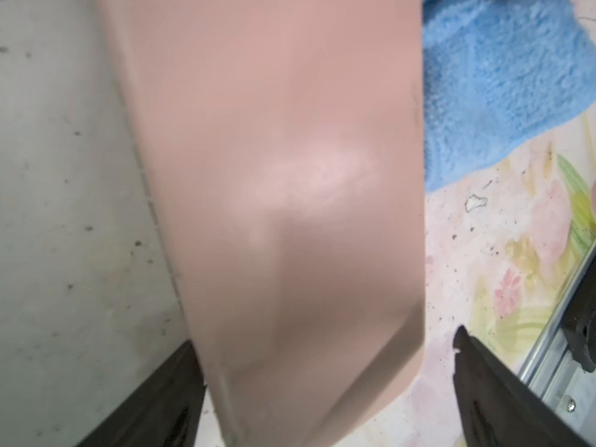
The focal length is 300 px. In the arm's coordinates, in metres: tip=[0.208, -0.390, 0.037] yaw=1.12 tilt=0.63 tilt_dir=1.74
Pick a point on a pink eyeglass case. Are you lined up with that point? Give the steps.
Pink eyeglass case: pixel (269, 109)
Going straight down, the gripper lands at: (300, 322)
Gap right in the picture ≈ -0.023 m
Gap up in the picture ≈ 0.068 m
Picture right, in the arm's axes = (cos(yaw), sin(yaw)) = (cos(1.12), sin(1.12)) = (0.436, 0.900)
Picture up, in the arm's axes = (-sin(yaw), cos(yaw)) = (-0.900, 0.436)
Move = gap right × picture right + gap up × picture up = -0.023 × (0.436, 0.900) + 0.068 × (-0.900, 0.436) = (-0.071, 0.009) m
Target = tip + move = (0.208, -0.390) + (-0.071, 0.009) = (0.137, -0.381) m
Length of the move = √((-0.071)² + 0.009²) = 0.072 m
Lined up (within 0.02 m)? 0.072 ≥ 0.02, so no
